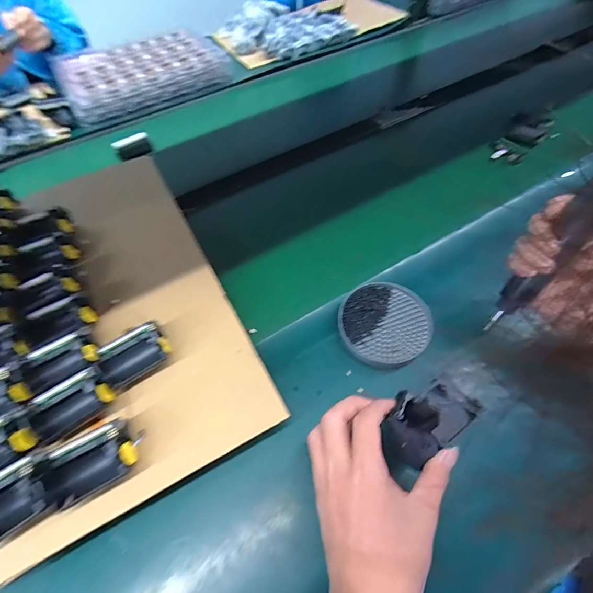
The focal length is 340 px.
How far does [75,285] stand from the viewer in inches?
17.06

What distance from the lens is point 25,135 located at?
0.694 m

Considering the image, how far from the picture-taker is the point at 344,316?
447 millimetres

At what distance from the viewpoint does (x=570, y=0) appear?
3.048 ft

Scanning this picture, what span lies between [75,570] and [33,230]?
0.414 metres

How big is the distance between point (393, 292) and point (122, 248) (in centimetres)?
38.7

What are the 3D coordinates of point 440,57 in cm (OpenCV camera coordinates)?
(39.4, -65.6, 94.5)

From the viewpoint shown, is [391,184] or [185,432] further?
[391,184]

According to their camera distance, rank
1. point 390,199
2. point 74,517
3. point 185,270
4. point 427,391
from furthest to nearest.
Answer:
1. point 390,199
2. point 185,270
3. point 427,391
4. point 74,517

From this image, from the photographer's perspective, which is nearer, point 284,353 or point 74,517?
point 74,517

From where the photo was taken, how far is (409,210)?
627mm

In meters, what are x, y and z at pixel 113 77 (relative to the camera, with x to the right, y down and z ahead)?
(-0.425, -0.507, 0.798)

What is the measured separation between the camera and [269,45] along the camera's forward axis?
912 millimetres

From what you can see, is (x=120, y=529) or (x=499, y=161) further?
(x=499, y=161)

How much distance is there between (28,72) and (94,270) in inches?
35.74

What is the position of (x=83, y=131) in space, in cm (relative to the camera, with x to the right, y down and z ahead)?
(-47.1, -36.4, 76.1)

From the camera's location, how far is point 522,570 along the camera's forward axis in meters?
0.346

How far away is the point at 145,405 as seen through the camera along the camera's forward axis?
0.359m

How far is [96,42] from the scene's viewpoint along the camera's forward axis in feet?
6.493

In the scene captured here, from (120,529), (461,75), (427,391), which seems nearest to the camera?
(120,529)

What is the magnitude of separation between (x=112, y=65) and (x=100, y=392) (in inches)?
34.12

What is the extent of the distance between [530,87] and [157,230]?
916 mm

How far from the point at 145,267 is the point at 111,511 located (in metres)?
0.289
